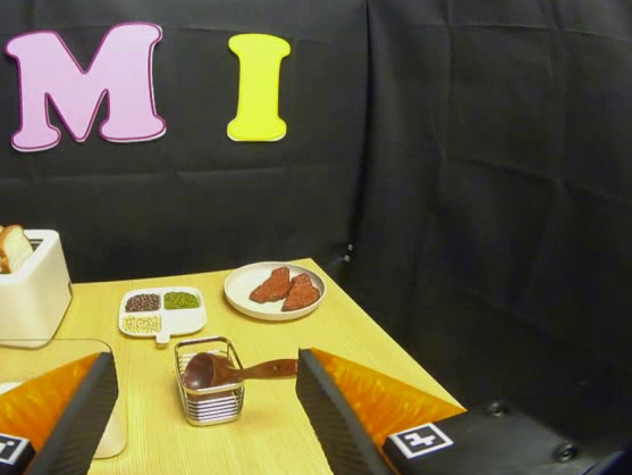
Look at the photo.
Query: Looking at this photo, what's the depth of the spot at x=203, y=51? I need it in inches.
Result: About 28.1 in
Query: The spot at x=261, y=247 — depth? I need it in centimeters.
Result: About 98.3 cm
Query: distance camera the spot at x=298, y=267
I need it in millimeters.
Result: About 796 mm
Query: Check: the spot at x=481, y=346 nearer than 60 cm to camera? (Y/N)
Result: N
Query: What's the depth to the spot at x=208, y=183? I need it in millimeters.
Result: About 838 mm
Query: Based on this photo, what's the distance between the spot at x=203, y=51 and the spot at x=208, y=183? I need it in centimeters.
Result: About 36.4 cm
